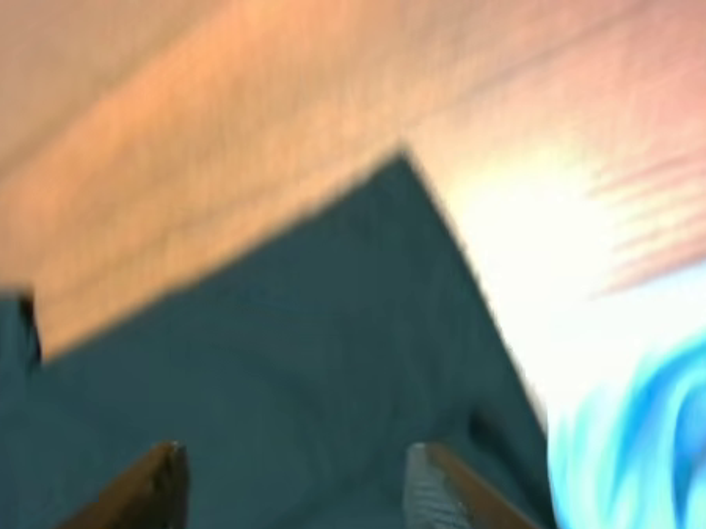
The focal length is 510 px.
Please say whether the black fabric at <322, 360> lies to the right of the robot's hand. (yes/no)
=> yes
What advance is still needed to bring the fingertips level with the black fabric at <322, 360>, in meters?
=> 0.207 m in the pointing direction.
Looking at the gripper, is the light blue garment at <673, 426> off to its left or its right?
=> The light blue garment at <673, 426>? right.
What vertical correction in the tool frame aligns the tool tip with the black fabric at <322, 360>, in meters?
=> In the gripper's own frame, the vertical correction needed to align with the black fabric at <322, 360> is 0.113 m down.
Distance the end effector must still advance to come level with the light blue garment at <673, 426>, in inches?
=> Looks like 4.3 in.
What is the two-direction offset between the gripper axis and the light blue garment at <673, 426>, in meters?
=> The gripper should go 0.171 m to the right and 0.084 m down.
